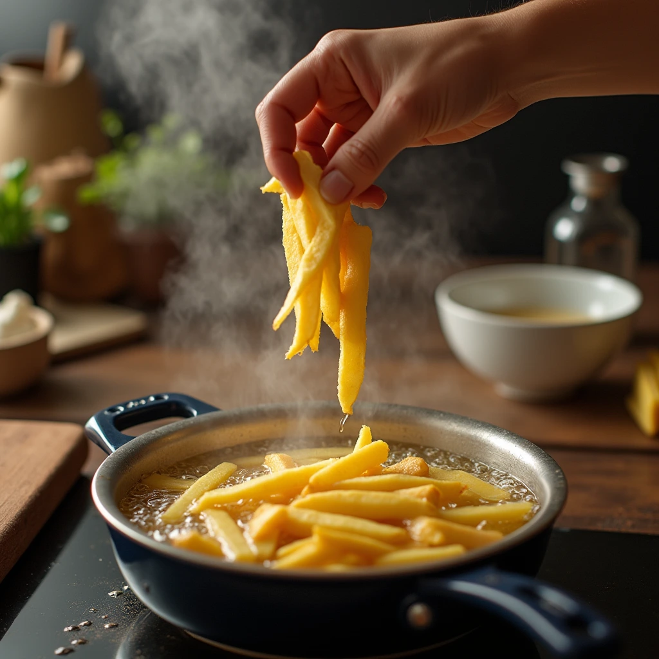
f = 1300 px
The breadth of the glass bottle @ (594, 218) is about 7 cm.
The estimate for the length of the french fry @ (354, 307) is 11 cm.
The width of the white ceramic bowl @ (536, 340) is 14 cm.
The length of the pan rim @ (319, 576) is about 23 cm.
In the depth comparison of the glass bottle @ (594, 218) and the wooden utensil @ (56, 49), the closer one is the glass bottle.
